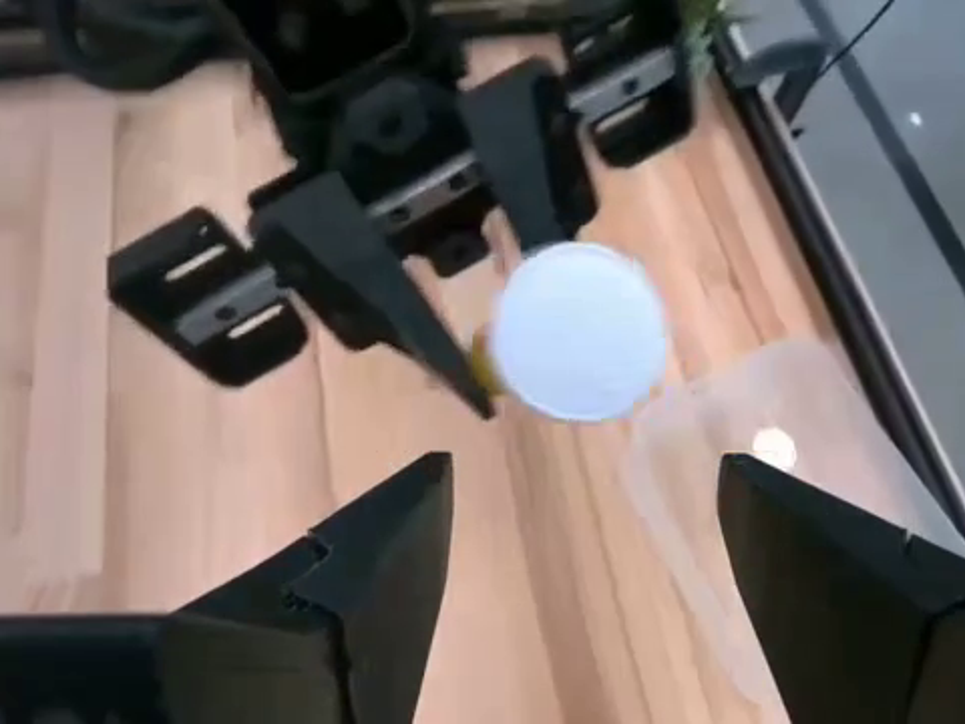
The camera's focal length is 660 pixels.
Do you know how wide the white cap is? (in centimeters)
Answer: I'd estimate 2.3 cm.
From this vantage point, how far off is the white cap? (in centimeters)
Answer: The camera is 8.5 cm from the white cap.
